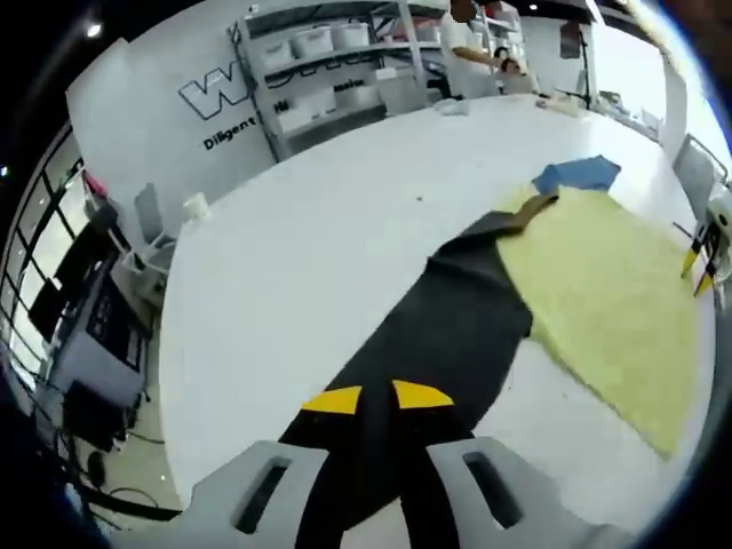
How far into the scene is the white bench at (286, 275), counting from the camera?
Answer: 319 millimetres
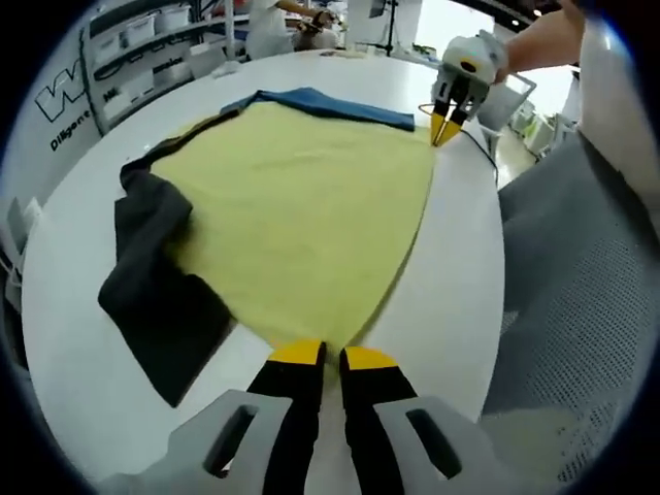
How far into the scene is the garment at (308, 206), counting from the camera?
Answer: 187 millimetres
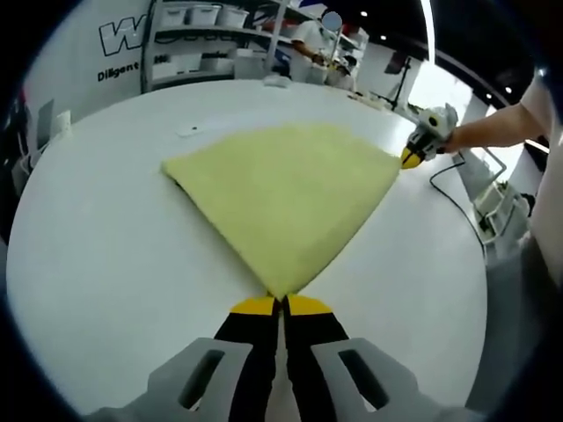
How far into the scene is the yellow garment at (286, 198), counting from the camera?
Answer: 190 millimetres
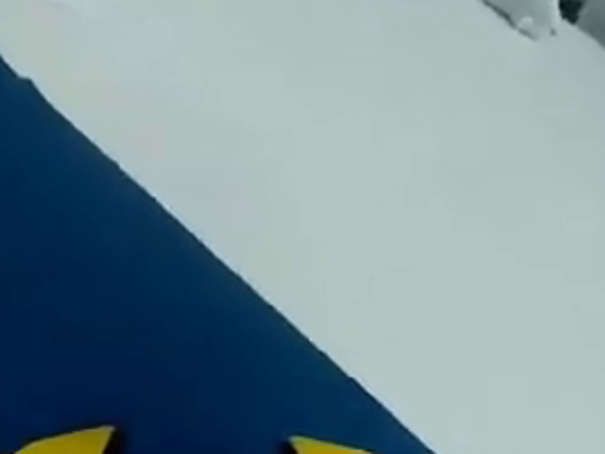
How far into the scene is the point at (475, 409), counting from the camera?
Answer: 177 millimetres
